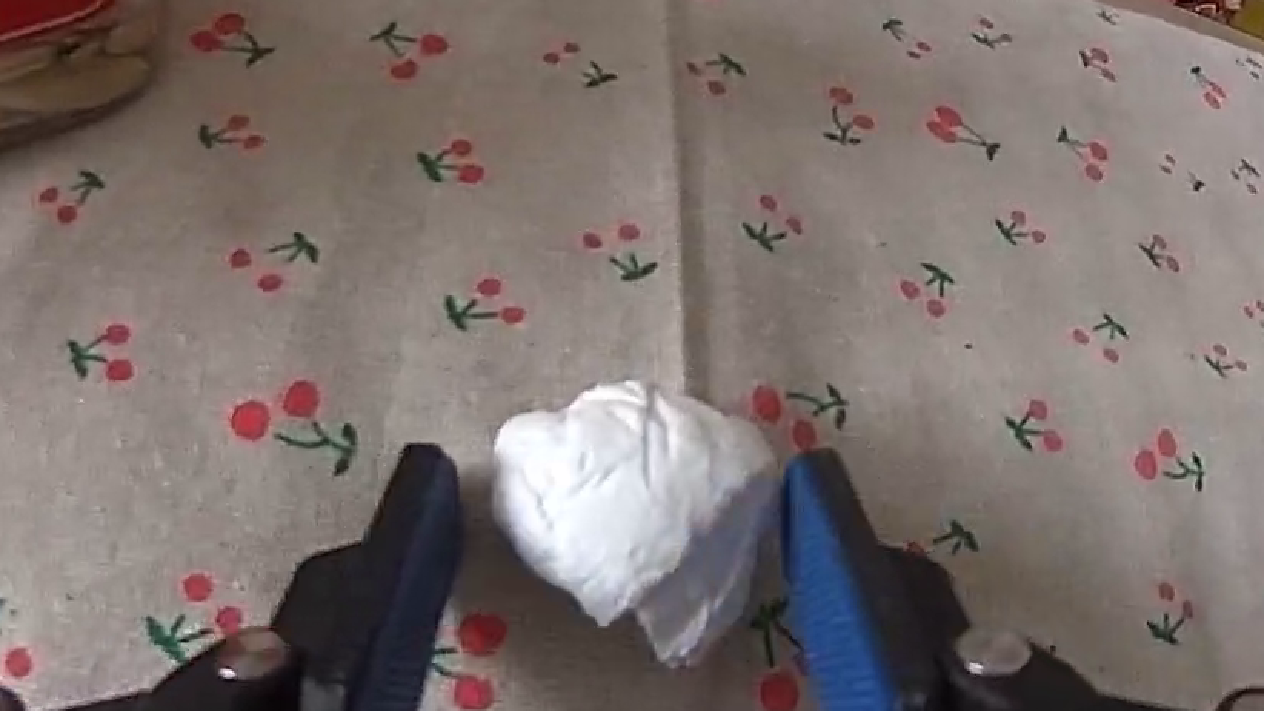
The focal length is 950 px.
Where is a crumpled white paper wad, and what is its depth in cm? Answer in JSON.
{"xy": [635, 516], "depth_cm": 10.6}
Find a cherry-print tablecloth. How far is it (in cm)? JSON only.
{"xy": [1118, 228], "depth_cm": 19.1}
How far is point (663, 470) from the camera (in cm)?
10.9
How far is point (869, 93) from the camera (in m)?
0.200
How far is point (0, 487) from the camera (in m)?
0.109
